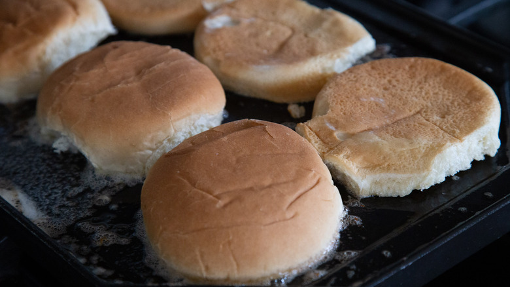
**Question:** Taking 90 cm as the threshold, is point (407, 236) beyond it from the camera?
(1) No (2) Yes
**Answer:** 1

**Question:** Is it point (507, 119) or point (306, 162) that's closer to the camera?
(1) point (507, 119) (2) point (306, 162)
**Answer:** 2

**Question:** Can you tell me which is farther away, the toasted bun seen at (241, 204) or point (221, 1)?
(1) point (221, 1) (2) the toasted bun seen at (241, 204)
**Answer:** 1

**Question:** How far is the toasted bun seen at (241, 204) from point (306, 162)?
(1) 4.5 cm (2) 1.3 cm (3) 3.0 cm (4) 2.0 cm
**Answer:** 1

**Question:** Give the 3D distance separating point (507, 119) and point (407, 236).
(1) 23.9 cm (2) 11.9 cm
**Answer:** 2

